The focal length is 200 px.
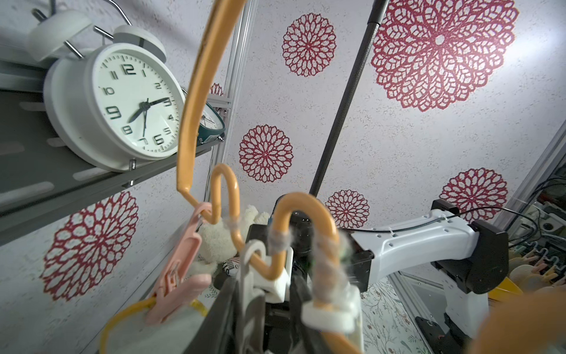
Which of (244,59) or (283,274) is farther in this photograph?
(244,59)

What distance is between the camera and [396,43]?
622 mm

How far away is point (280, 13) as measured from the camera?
0.642 m

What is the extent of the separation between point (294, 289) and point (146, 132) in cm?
20.0

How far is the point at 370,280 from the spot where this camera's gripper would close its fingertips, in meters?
0.224

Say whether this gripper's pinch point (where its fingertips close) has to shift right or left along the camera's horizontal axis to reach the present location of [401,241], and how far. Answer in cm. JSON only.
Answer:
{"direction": "right", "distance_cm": 19.2}

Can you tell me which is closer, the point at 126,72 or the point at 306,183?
the point at 126,72

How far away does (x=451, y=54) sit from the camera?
607 mm

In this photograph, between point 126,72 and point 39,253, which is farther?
point 39,253

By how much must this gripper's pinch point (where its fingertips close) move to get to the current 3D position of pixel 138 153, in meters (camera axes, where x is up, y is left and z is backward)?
(0.070, 0.124, -0.093)

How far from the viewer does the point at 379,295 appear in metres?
0.657

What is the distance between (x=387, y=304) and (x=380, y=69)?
0.714m

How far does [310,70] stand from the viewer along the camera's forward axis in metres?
0.669

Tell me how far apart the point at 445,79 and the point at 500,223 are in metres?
0.525

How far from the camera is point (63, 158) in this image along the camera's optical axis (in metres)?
0.174

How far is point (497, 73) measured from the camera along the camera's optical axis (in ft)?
1.982

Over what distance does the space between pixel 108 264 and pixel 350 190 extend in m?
0.737

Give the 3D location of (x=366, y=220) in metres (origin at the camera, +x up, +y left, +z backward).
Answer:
(-0.171, -0.393, -0.796)

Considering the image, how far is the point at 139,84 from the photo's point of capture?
20.5cm

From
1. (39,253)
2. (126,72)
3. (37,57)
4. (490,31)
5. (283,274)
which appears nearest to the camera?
(283,274)

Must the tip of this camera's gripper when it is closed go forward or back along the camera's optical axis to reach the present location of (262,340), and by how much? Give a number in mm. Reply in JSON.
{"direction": "back", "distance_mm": 33}

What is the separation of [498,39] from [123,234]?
3.566 feet

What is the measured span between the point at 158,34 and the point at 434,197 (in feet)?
3.099

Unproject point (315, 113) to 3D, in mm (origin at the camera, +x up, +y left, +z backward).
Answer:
(206, -162, -699)

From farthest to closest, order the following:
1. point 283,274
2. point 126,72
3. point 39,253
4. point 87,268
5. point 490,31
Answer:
point 490,31
point 87,268
point 39,253
point 126,72
point 283,274

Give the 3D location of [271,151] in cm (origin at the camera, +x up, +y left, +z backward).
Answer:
(8.6, -0.7, -75.8)

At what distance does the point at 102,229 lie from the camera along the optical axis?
12.88 inches
